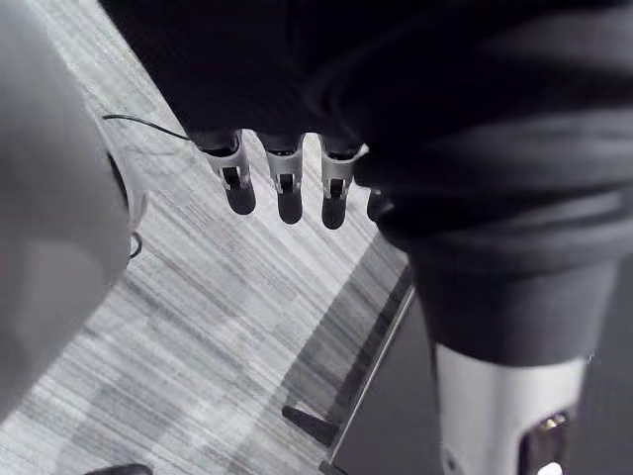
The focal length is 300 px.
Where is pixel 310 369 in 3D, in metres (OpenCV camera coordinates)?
(-0.033, 0.282, 0.694)

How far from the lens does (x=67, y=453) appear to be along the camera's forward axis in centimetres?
45.7

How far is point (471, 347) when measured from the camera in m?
0.06

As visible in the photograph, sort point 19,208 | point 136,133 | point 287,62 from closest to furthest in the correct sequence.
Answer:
point 287,62 < point 19,208 < point 136,133

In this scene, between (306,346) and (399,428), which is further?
(306,346)

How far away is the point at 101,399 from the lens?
1.591 feet

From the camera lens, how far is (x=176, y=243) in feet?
1.86

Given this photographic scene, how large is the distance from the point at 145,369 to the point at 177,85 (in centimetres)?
57.4

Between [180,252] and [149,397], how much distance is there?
0.26m

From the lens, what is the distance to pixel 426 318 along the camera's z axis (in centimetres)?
7.4

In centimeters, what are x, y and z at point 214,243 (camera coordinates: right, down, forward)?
(-22.3, -0.9, 60.4)

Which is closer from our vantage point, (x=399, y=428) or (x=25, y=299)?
(x=25, y=299)

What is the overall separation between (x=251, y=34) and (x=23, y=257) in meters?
0.16

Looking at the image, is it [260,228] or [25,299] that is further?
[260,228]

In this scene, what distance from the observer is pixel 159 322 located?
53.9 cm

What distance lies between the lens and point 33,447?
1.434 feet

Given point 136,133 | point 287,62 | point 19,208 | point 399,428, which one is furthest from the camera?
point 136,133

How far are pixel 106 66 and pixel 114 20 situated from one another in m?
0.63

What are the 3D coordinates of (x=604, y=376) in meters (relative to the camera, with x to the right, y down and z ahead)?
(0.259, 0.118, 0.272)

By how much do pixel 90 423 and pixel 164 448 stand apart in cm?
12.8

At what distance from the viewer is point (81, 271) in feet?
0.59

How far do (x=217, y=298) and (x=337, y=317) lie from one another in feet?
0.99

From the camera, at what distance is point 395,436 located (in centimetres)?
37.8
